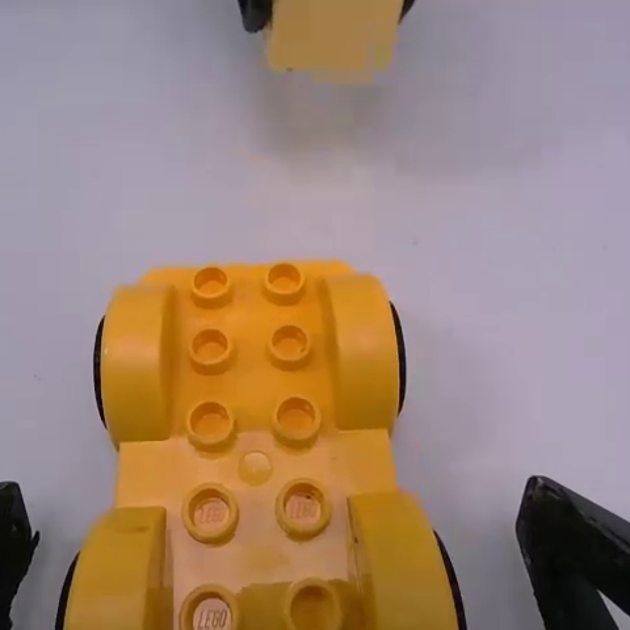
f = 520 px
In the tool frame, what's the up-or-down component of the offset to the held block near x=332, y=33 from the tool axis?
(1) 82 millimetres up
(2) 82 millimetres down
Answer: (1) 82 millimetres up
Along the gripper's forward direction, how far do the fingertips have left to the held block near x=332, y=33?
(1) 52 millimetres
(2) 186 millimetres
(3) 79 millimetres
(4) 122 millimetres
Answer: (3) 79 millimetres
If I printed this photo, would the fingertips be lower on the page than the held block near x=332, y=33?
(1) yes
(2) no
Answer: (1) yes
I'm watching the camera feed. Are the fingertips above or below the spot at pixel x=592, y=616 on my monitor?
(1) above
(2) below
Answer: (1) above
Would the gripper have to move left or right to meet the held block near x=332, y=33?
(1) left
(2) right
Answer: (2) right
